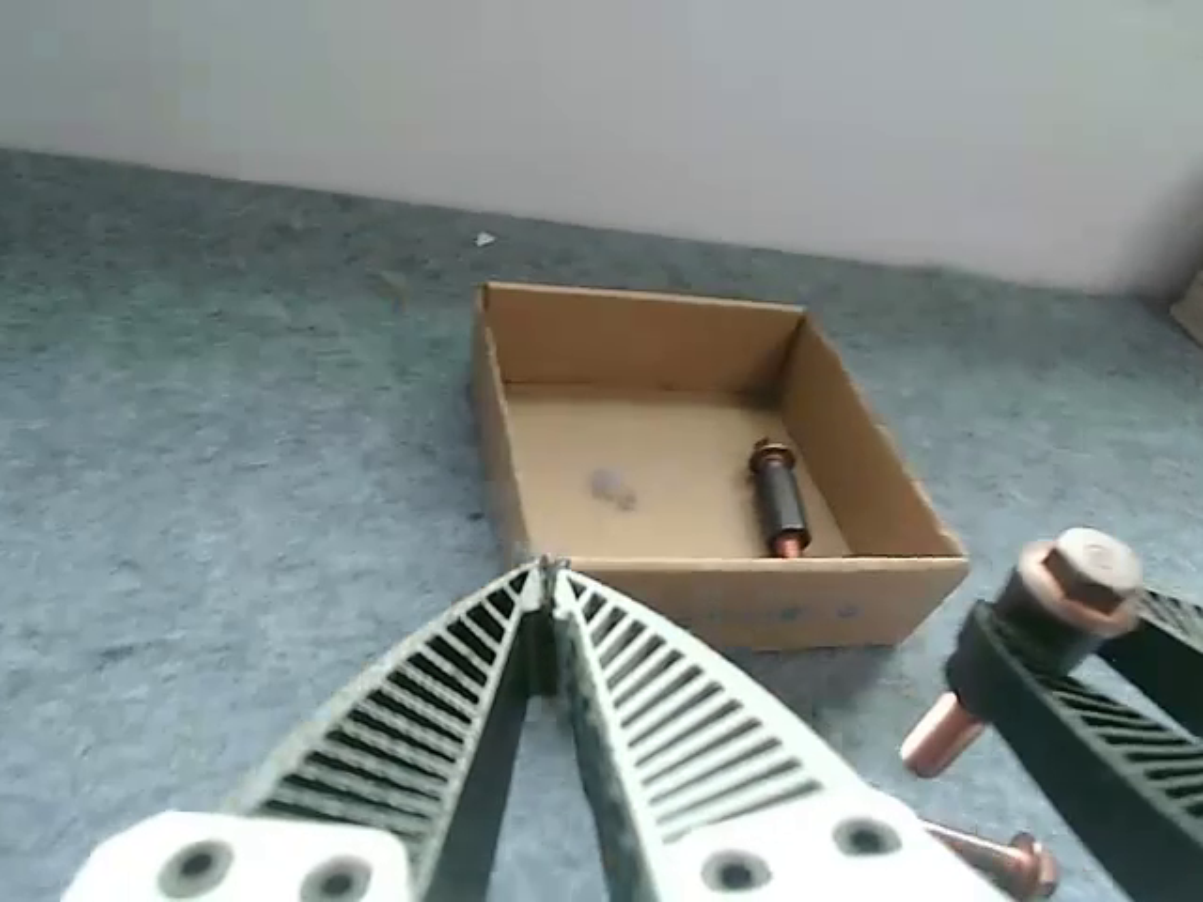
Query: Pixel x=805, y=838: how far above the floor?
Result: around 17.7 centimetres
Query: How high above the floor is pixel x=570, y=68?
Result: around 8.7 centimetres
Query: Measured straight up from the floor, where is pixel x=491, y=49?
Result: around 8.9 centimetres
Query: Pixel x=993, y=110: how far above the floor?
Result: around 10.5 centimetres
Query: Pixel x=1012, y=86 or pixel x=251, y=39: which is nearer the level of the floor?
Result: pixel x=251, y=39
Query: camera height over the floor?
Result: around 24.6 centimetres
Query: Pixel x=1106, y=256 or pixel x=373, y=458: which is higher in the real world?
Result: pixel x=1106, y=256
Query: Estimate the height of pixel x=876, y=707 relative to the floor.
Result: around 0.0 centimetres
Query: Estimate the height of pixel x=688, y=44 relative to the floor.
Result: around 10.9 centimetres
